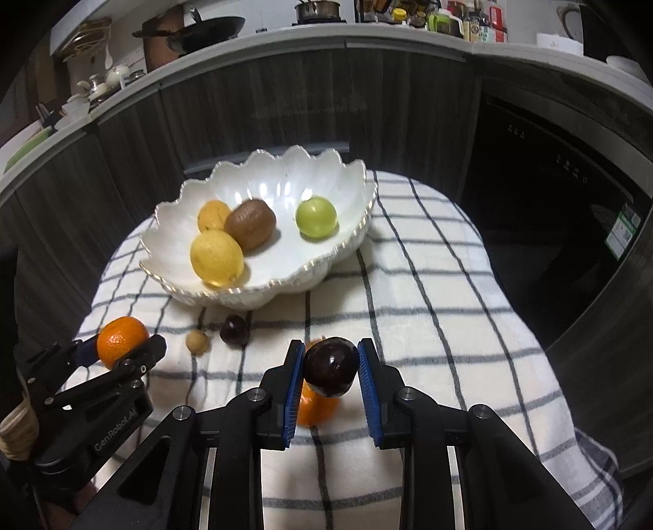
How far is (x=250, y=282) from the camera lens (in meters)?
0.259

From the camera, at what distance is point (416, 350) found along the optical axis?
0.202 metres

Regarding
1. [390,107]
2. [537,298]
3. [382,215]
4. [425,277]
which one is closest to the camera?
[425,277]

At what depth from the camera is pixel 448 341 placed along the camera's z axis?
20.5 cm

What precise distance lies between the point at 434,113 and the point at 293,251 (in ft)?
2.224

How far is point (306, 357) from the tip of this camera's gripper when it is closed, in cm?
2.4

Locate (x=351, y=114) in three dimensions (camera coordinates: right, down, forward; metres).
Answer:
(0.061, -0.493, 0.627)

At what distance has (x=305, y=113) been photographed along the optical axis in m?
0.625

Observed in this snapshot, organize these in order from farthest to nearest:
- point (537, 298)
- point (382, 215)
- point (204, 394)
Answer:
1. point (537, 298)
2. point (382, 215)
3. point (204, 394)

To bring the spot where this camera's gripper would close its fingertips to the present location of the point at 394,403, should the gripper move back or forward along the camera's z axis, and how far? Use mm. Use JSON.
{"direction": "back", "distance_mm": 58}

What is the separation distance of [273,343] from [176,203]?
0.830 feet

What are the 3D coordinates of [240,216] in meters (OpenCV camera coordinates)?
(-0.100, -0.071, 0.261)

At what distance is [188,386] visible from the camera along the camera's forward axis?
187mm

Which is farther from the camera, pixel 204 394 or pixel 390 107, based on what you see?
pixel 390 107

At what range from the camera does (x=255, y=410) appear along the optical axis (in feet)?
0.217

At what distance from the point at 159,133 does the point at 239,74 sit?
351 mm

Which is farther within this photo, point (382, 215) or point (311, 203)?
point (382, 215)

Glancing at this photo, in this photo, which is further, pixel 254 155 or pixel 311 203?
pixel 254 155

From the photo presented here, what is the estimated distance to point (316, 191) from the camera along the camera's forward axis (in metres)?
0.347

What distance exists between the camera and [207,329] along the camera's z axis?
229mm

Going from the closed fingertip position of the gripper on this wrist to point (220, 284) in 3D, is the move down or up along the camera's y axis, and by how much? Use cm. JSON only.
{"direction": "up", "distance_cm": 3.2}

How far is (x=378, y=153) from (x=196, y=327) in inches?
28.84

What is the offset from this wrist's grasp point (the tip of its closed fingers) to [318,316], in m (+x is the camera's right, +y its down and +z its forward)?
(-0.012, -0.002, 0.105)

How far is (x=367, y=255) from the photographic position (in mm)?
280

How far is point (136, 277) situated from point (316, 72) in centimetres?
67.0

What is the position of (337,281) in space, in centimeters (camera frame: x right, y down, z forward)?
(0.8, 0.0, 26.2)

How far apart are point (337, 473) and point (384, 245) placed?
0.244m
